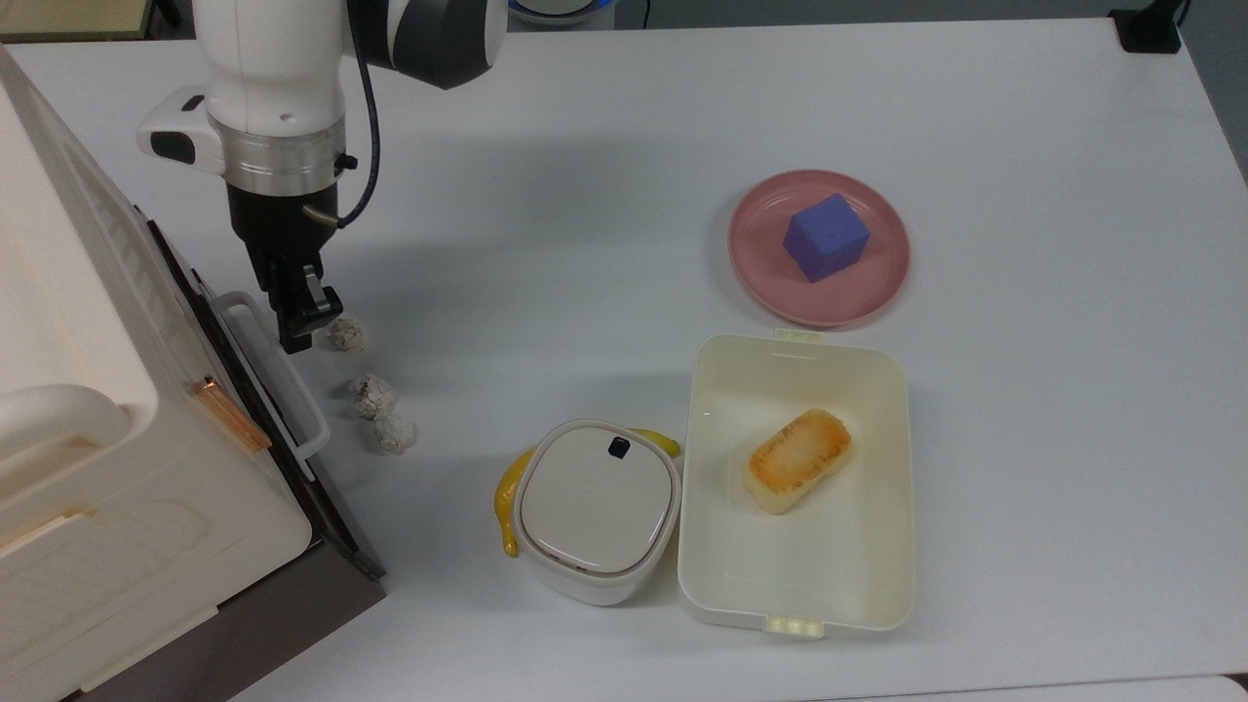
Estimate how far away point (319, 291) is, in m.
0.647
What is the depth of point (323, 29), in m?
0.520
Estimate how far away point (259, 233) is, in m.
0.610
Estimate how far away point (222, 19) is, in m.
0.496
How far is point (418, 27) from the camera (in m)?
0.570
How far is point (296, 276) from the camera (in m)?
0.638
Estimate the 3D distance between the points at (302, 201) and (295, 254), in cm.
4.0
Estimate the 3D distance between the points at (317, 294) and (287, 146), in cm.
12.7
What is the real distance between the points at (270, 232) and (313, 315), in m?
0.068
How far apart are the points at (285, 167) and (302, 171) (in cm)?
1.2
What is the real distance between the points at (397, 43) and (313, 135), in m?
0.085
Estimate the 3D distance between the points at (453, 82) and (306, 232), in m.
0.149
